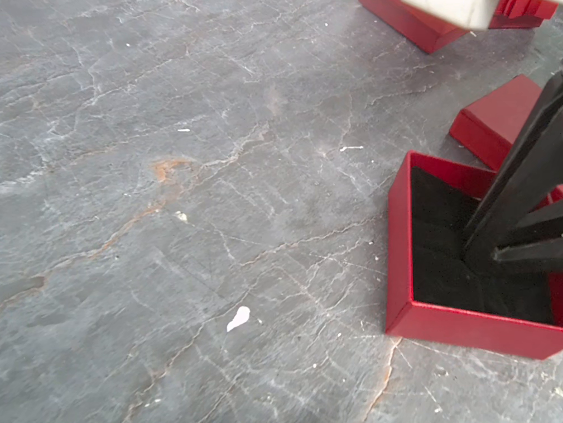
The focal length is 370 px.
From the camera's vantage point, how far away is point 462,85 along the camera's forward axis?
27.8 centimetres

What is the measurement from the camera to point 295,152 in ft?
0.716

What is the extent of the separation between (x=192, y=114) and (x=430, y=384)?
7.08 inches

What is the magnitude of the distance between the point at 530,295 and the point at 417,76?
0.581 ft

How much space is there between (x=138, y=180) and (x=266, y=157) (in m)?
0.061

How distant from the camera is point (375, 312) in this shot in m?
0.165

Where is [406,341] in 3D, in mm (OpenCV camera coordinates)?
(56, 55, 157)

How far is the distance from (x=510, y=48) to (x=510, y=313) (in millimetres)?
272

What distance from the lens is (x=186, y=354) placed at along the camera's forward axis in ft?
0.499

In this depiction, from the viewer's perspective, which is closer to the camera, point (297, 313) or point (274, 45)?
point (297, 313)

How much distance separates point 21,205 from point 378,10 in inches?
10.72

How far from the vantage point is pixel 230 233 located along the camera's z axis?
0.185 metres

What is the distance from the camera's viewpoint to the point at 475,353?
0.509 feet

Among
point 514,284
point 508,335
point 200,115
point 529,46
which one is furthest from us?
point 529,46

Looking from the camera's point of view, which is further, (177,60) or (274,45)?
(274,45)

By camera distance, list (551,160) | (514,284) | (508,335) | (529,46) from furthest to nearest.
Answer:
1. (529,46)
2. (514,284)
3. (508,335)
4. (551,160)

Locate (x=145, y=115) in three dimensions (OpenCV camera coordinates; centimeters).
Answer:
(-6.7, -4.6, 22.3)

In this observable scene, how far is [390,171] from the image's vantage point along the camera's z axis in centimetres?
21.7

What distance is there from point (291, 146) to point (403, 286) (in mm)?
106

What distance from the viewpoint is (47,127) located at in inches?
8.32

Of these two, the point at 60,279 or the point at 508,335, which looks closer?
the point at 508,335

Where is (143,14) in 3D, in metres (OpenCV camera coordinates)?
(-0.082, -0.115, 0.274)

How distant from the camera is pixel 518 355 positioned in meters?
0.155
